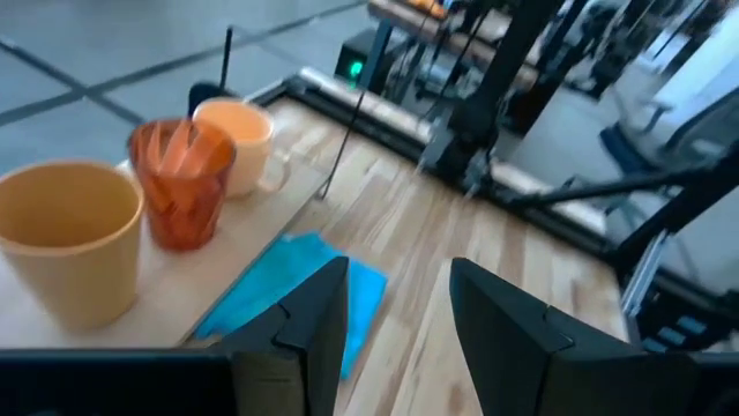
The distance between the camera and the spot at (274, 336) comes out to 61mm.
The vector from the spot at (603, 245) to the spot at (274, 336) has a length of 809mm.
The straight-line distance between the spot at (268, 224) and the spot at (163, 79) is 2179mm.
